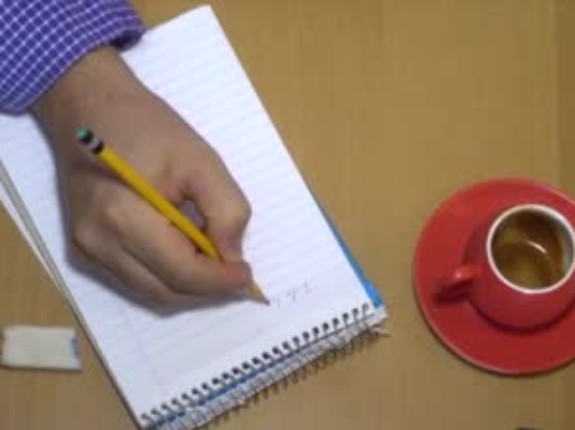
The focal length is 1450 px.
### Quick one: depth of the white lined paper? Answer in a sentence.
Its depth is about 82.0 cm.

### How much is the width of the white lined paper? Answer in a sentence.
I'd put it at 14.9 cm.

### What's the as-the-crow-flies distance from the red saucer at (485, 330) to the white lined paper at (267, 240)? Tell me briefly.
Somewhere around 13.3 cm.

